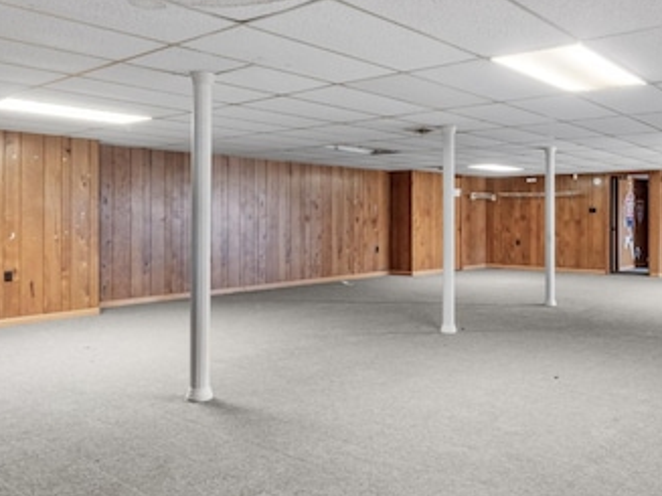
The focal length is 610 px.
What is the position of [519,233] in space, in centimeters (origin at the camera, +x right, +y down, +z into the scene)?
(465, -34, 1451)

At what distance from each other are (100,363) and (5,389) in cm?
84

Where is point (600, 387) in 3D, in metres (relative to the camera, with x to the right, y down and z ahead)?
(1.98, 1.03, 4.30)

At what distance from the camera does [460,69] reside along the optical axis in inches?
160

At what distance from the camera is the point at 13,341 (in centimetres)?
701

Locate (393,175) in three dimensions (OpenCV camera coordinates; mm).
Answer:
(1416, -1597, 13245)

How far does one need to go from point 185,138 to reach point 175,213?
1935 mm

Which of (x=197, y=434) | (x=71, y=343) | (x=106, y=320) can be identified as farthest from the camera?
(x=106, y=320)

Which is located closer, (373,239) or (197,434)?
(197,434)

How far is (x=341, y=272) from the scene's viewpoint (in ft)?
40.5

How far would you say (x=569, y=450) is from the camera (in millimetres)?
3203

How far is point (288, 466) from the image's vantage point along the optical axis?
326 cm

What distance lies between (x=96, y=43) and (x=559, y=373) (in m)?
3.97

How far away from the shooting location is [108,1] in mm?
3039

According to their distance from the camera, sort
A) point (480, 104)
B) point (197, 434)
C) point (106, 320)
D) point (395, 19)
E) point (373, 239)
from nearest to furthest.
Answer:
point (395, 19) → point (197, 434) → point (480, 104) → point (106, 320) → point (373, 239)

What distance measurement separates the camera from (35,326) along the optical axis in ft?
25.8

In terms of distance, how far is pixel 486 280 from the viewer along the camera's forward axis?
38.8ft

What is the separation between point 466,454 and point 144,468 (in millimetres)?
1627

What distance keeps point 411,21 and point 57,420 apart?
3.23 metres

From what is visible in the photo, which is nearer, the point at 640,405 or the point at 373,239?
the point at 640,405

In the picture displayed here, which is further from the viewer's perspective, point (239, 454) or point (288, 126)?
point (288, 126)

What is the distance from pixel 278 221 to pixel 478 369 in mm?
6769

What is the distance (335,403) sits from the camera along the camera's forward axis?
425cm
